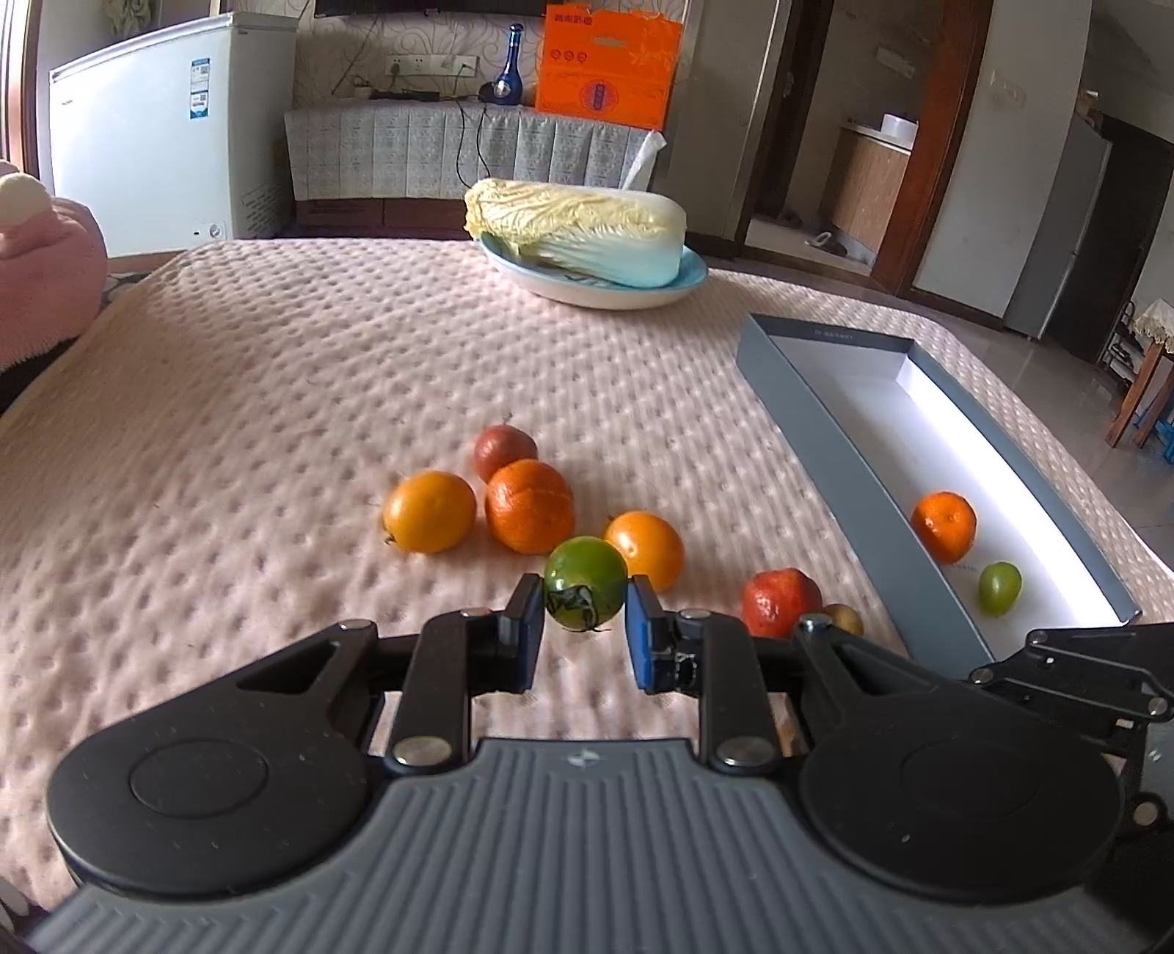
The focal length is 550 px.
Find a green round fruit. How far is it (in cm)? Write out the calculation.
Location: (585, 583)
Edges: (586, 536), (586, 631)
Span in pixels = 631 − 536 = 95 px
Actual span ≈ 2.8 cm
Distance from the camera = focal length × actual span ÷ span in pixels = 550 × 2.8 ÷ 95 = 16.2 cm
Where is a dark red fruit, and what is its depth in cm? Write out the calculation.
Location: (505, 452)
Edges: (472, 461), (528, 435)
Span in pixels = √((528 − 472)² + (461 − 435)²) = 62 px
Actual span ≈ 2.8 cm
Distance from the camera = focal length × actual span ÷ span in pixels = 550 × 2.8 ÷ 62 = 24.8 cm
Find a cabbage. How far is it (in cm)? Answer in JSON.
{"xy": [579, 231], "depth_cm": 42.3}
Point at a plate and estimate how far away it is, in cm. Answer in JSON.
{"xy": [587, 293], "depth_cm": 39.7}
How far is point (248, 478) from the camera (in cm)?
23.3
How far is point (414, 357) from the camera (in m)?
0.336
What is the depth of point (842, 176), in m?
2.861
